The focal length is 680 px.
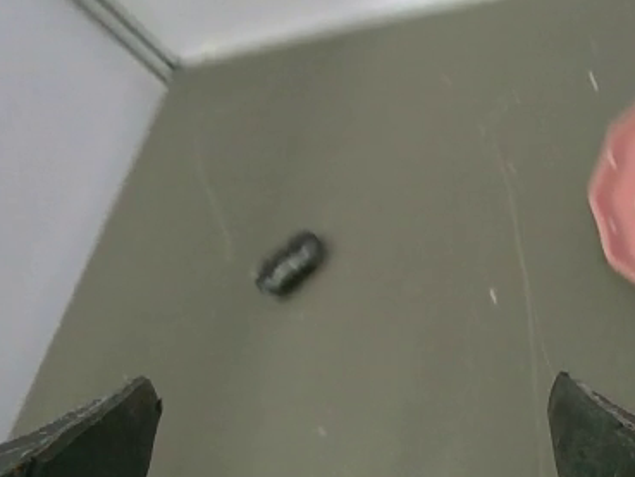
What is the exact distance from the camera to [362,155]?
62.0 cm

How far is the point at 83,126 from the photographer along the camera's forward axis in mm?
866

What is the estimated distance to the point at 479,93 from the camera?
574mm

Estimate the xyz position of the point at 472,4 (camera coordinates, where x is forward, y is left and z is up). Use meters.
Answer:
(0.640, -0.145, 0.217)

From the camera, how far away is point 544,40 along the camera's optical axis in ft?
1.841

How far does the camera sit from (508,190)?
505 millimetres

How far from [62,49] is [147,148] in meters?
0.150

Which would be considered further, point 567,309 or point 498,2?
point 498,2

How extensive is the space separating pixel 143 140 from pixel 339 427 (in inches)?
20.46

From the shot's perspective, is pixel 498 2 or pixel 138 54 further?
pixel 138 54

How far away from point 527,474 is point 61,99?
69.7 cm

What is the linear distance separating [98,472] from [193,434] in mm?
474

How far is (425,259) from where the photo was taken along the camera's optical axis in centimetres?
51.8

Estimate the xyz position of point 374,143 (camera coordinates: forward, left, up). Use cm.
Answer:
(61.9, -5.2, 8.5)

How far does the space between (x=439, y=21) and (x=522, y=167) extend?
8.40 inches

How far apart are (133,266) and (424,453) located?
0.425 meters

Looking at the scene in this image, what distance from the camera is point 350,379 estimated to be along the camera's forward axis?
0.501 meters

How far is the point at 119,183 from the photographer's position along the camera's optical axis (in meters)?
0.893

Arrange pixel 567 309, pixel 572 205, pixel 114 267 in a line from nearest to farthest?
pixel 567 309
pixel 572 205
pixel 114 267

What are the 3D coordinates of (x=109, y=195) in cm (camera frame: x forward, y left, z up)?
(88.8, 26.3, 5.3)

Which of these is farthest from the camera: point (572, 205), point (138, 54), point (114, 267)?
point (138, 54)

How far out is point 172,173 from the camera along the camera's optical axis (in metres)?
0.793

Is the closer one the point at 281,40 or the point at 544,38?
the point at 544,38
